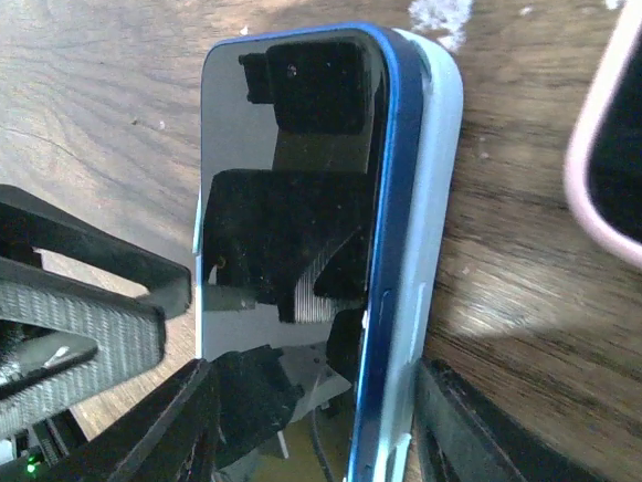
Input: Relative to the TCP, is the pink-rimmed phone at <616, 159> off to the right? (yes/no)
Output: yes
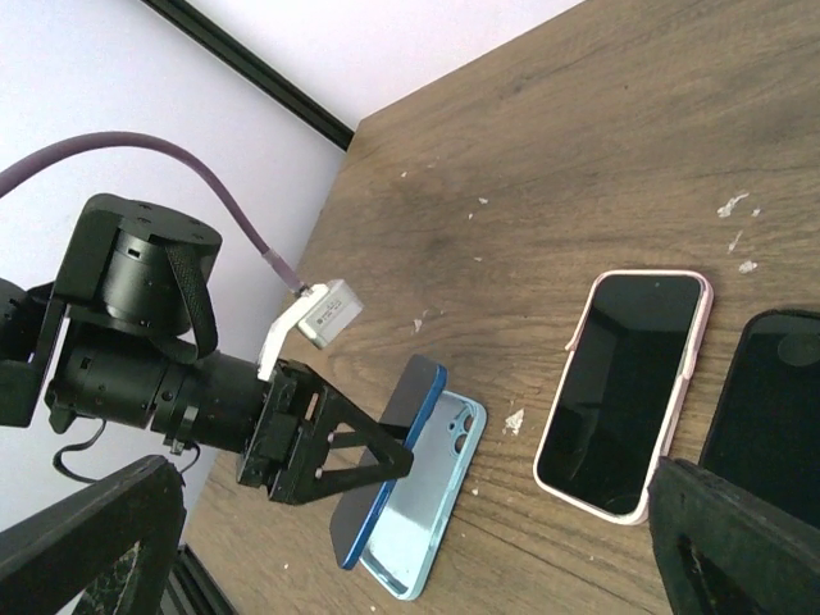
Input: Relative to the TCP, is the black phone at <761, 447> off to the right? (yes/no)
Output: yes
